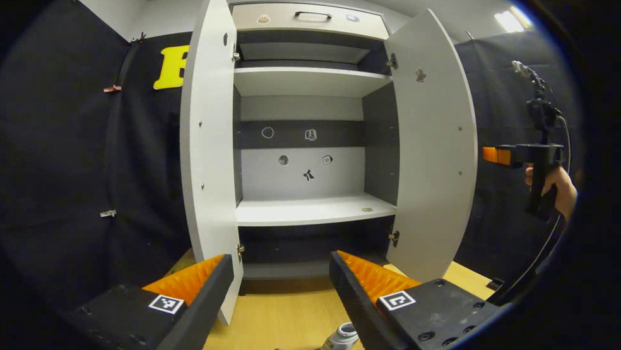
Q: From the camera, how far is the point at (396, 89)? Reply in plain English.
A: From the look of it, the point at (396, 89) is 20.7 inches from the camera.
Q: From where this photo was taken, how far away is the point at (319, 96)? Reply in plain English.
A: The camera is separated from the point at (319, 96) by 30.2 inches.
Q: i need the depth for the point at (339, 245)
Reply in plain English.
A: Along the camera's viewing axis, the point at (339, 245) is 29.0 inches out.
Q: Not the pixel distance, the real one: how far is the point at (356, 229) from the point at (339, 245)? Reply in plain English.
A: The point at (356, 229) and the point at (339, 245) sit about 6.0 inches from each other.
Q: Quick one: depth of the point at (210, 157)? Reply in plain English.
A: The point at (210, 157) appears at a camera distance of 11.8 inches.
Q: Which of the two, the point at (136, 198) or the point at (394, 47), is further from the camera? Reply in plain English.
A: As for the point at (136, 198) and the point at (394, 47), the farther away is the point at (136, 198).
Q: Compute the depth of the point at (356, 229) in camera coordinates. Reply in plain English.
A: The camera sees the point at (356, 229) at a depth of 33.6 inches.
